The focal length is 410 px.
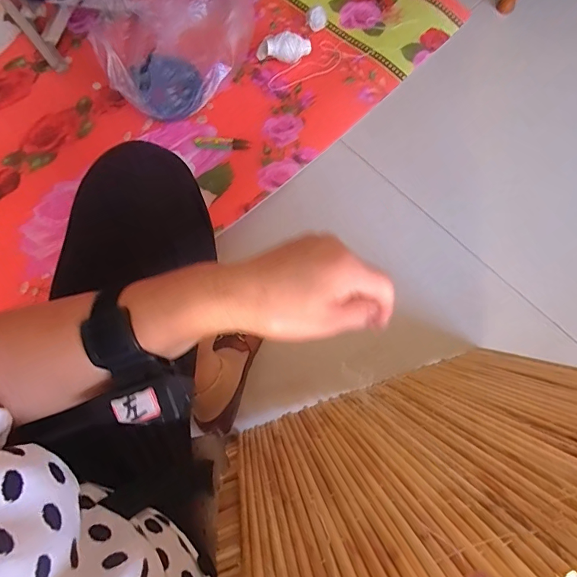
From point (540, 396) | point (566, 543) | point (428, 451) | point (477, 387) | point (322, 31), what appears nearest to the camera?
point (566, 543)

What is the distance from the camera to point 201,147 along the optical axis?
3.005 ft

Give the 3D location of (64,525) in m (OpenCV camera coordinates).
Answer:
(-0.137, 0.145, 0.253)

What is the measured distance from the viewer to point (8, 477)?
23.3 centimetres

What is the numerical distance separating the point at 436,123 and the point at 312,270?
795mm

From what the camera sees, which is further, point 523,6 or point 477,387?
point 523,6

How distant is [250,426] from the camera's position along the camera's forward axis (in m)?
0.704

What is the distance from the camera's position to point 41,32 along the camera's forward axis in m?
1.027

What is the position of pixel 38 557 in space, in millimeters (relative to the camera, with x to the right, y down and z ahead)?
(-134, 143, 222)

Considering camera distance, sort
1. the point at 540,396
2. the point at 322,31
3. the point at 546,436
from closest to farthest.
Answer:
1. the point at 546,436
2. the point at 540,396
3. the point at 322,31

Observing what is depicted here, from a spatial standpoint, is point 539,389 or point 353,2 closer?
point 539,389

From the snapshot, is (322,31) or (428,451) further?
(322,31)

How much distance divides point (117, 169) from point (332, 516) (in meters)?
0.377

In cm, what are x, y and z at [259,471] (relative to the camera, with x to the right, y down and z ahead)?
(-3.6, 22.7, 51.6)

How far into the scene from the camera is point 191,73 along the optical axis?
0.934 meters

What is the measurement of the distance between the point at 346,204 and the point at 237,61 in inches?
17.72

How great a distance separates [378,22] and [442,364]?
33.27 inches

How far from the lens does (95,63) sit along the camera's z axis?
3.302ft

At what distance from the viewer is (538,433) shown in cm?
40.5

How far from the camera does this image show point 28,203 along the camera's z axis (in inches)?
34.62

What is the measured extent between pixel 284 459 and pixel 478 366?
341mm

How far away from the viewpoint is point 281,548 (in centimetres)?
35.5

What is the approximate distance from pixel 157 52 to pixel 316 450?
93.9 centimetres
